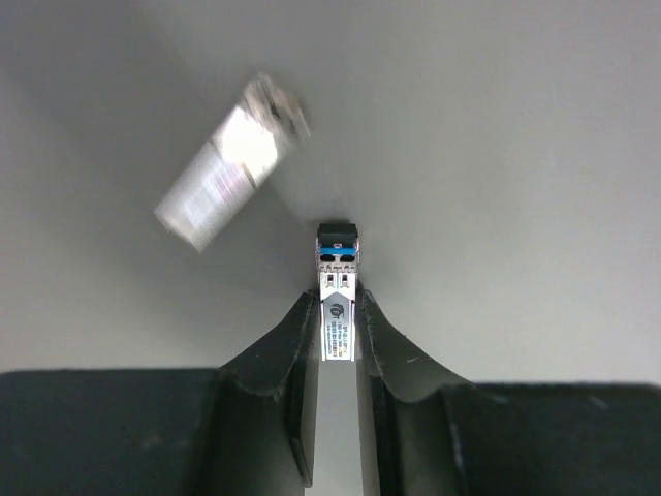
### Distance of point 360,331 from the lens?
~11.2 centimeters

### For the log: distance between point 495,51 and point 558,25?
~1.6 centimeters

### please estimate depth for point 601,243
~13.7 centimeters

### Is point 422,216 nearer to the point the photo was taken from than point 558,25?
No

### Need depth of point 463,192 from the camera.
~12.7 centimeters

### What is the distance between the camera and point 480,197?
~12.8 centimeters

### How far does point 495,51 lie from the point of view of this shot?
~10.4 centimeters

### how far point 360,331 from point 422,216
~4.5 centimeters

